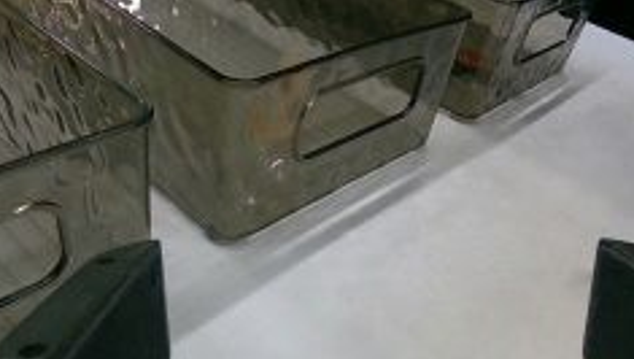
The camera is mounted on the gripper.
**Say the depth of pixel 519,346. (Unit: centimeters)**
Depth: 22.5 centimeters.

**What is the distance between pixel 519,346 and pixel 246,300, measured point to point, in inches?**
4.3 inches

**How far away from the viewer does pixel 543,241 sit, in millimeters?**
I'd estimate 282 millimeters.

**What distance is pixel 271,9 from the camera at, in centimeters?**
About 39.5 centimeters.

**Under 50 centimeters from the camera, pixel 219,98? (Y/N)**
Y

